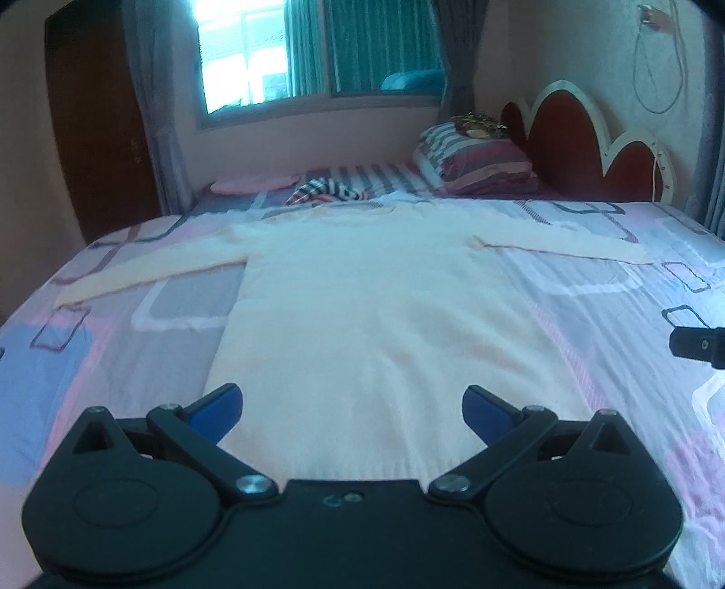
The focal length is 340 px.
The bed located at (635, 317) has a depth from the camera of 1.2 ft.
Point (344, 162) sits 6.7 ft from the camera.
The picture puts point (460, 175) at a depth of 4.9 ft.
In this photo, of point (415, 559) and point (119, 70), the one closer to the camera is point (415, 559).
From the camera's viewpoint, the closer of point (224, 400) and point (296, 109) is point (224, 400).
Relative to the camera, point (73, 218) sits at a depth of 6.3 ft.
